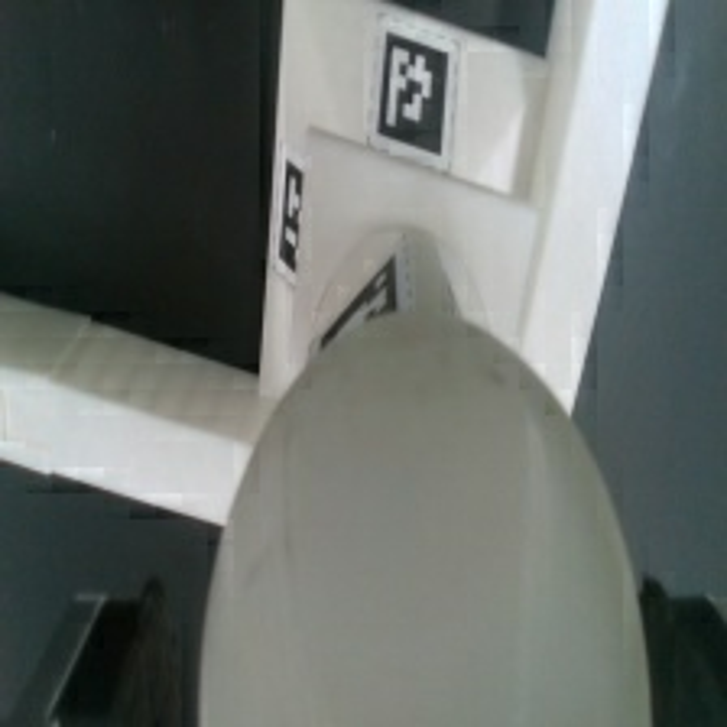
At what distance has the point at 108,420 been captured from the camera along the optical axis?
0.172 m

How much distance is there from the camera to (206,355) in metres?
0.199

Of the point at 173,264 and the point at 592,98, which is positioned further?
the point at 173,264

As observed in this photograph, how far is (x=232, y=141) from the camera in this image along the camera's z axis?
18.0cm

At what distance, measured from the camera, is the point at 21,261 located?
19.1 cm

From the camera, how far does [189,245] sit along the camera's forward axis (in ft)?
0.619

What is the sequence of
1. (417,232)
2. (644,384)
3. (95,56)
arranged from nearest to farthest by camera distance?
(417,232), (95,56), (644,384)

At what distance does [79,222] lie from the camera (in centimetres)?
18.7

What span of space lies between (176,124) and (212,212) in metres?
0.020

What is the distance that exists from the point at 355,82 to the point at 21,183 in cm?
12.4

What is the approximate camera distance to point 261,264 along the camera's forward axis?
0.625 feet

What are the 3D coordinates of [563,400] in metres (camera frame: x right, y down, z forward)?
(0.064, 0.008, 0.169)

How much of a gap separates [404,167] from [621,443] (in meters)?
0.137

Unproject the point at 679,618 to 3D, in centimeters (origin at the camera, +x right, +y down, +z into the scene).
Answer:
(5.4, 2.5, 8.9)

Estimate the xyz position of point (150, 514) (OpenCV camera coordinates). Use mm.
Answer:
(-92, 37, 217)

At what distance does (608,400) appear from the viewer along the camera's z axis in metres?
0.203

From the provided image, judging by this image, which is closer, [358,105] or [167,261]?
[358,105]

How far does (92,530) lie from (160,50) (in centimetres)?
12.0

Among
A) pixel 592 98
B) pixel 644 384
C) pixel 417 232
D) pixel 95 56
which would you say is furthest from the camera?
pixel 644 384

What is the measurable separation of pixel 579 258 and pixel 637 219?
0.044 metres

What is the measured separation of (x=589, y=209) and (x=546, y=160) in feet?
0.050

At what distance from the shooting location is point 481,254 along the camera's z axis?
12.0 centimetres

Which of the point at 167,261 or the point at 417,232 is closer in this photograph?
the point at 417,232
